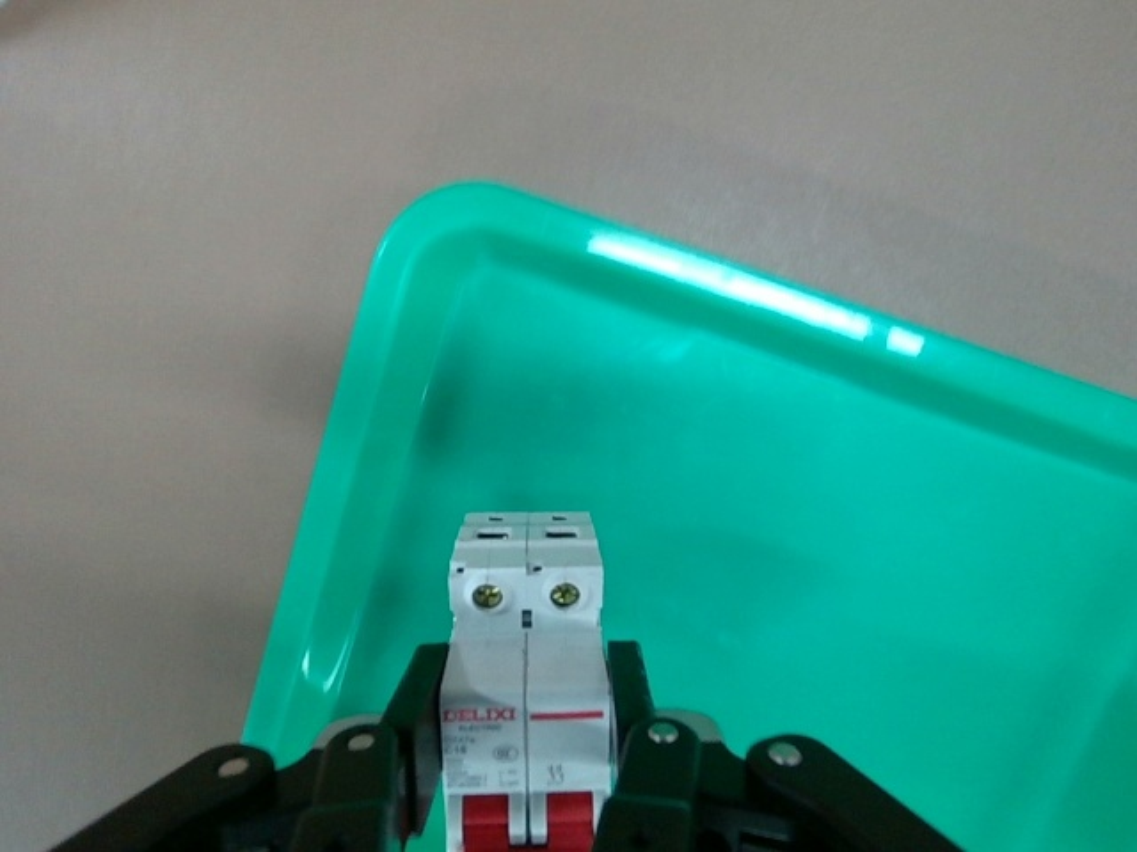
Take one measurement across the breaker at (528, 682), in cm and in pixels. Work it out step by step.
Actual size ≈ 3.4 cm
Edge pixels: (443, 682), (608, 682)
Apparent size = 608 - 443 = 165 px
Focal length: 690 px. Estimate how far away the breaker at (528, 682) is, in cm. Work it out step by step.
Depth = focal length · actual size / apparent size = 690 · 3.4 / 165 = 14.2 cm
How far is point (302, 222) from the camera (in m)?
0.26
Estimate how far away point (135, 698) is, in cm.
29.7
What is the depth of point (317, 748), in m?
0.12
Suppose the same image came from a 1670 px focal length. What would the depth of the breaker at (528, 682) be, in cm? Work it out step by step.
Depth = focal length · actual size / apparent size = 1670 · 3.4 / 165 = 34.4 cm
